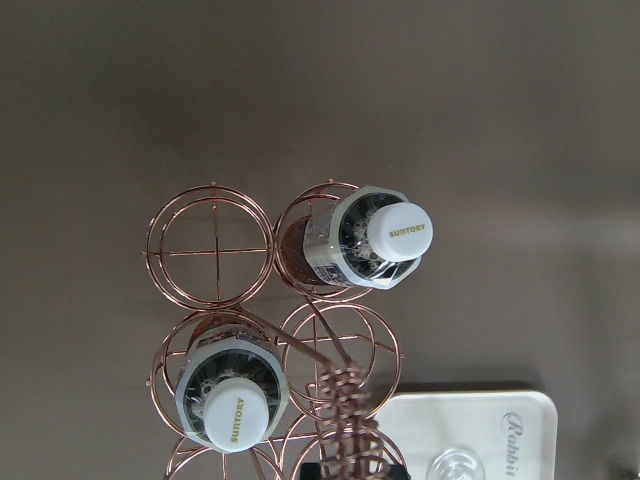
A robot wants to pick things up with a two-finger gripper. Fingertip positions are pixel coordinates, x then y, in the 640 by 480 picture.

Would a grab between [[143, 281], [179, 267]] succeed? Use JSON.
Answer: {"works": true}

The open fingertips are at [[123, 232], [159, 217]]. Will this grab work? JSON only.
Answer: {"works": false, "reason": "misses"}

